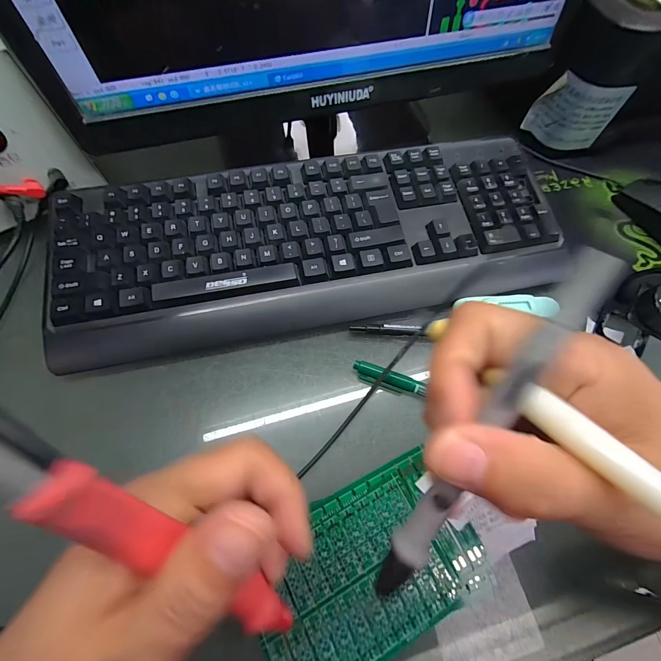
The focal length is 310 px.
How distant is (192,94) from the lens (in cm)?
25.7

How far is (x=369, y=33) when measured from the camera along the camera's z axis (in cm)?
50.7

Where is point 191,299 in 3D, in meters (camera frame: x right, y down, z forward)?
(-0.107, -0.024, 0.247)

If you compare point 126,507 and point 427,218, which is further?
point 427,218

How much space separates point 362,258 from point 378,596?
22.3 centimetres

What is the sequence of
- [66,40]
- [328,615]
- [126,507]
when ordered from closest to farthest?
1. [126,507]
2. [328,615]
3. [66,40]

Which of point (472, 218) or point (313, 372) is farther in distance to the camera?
point (472, 218)

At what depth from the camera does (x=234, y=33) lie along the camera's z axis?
0.424 meters

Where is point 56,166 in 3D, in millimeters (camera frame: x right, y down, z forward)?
(-241, -144, 287)

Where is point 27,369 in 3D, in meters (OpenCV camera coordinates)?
(-0.265, 0.035, 0.282)

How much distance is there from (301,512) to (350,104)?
0.328 m

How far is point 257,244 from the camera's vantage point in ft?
0.863

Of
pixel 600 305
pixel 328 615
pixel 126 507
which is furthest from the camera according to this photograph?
pixel 600 305

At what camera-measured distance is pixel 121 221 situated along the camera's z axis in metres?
0.267

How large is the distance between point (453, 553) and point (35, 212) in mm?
422

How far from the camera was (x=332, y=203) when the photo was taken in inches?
10.90

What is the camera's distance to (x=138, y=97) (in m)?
0.251

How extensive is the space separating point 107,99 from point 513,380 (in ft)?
1.088

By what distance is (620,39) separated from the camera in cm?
26.6

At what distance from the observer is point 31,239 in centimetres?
29.7

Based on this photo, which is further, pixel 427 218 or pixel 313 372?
pixel 427 218

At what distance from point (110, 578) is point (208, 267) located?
0.690ft

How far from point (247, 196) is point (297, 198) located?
43mm
